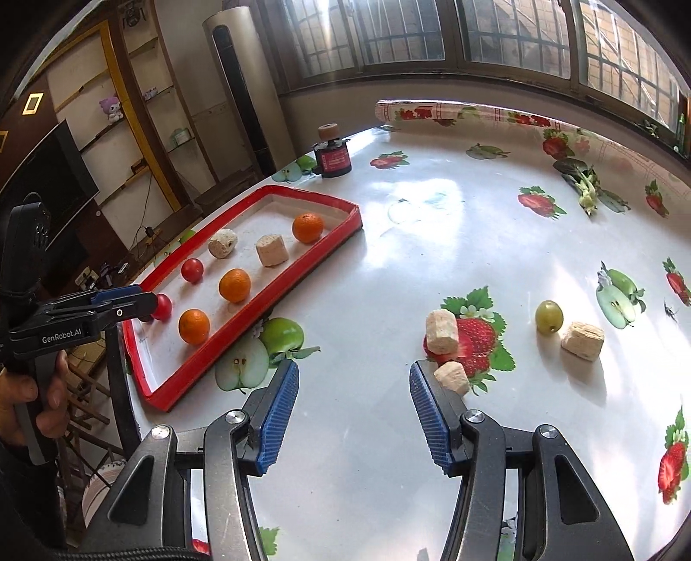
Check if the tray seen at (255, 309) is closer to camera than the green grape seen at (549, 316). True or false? False
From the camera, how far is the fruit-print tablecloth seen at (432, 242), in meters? Around 0.270m
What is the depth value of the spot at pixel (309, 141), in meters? Around 1.885m
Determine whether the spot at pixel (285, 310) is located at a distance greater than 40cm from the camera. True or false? False
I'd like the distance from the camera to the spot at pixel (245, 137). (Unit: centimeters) Around 162.6cm
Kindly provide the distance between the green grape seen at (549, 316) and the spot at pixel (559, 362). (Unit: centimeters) Around 3.8cm
